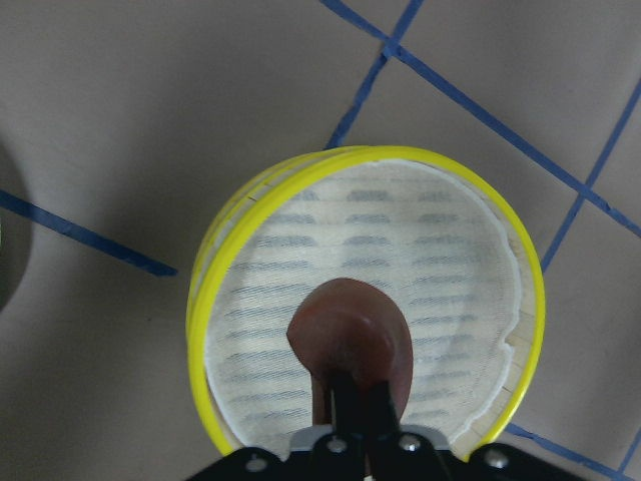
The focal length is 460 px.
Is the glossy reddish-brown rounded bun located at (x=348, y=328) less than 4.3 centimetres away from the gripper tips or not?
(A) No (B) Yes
B
